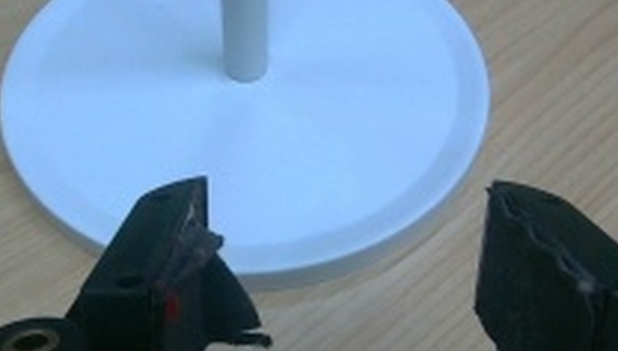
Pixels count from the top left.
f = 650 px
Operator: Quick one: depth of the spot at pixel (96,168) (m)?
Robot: 0.251
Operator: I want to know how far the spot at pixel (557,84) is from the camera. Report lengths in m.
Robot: 0.304
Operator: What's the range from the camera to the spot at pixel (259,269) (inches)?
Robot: 8.8
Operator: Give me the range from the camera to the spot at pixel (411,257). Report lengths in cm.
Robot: 24.4
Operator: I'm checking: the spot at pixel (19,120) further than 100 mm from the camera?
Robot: Yes.
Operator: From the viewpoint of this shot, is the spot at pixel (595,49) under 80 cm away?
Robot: Yes.
